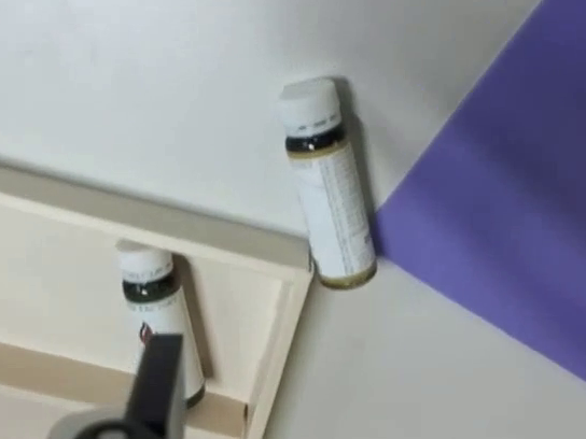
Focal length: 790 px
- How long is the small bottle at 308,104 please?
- 81 millimetres
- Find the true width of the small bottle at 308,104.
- 23 millimetres
